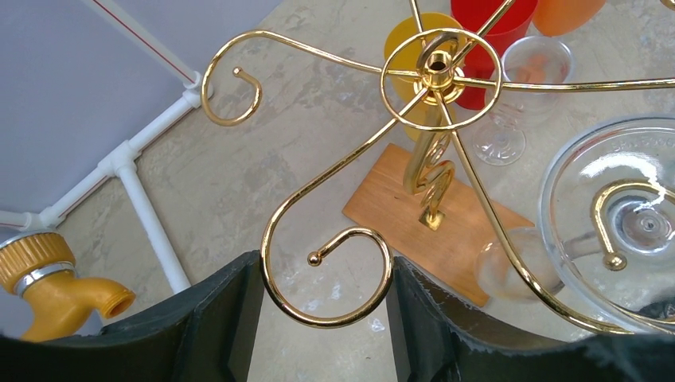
Prompt: How far is the surface at (x=161, y=292) from where the picture was taken? Give it in mm. Tell me briefly.
Response: 527 millimeters or so.

Prompt: Which one's nearer, the surface at (x=293, y=108) or the surface at (x=400, y=213)? Tell me briefly.
Response: That would be the surface at (x=400, y=213).

Prompt: distance from camera to the surface at (x=577, y=35)? Give it in mm. Tell me briefly.
Response: About 473 millimeters.

Prompt: Distance from the surface at (x=577, y=35) to the surface at (x=167, y=264)? Give it in mm. Tell me briefly.
Response: Around 677 millimeters.

Prompt: depth of the surface at (x=167, y=264)
Give it in mm. Tell me briefly.
Response: Maybe 507 millimeters.

Prompt: how about the surface at (x=197, y=97), is it farther than 910 millimeters from the camera
Response: No.

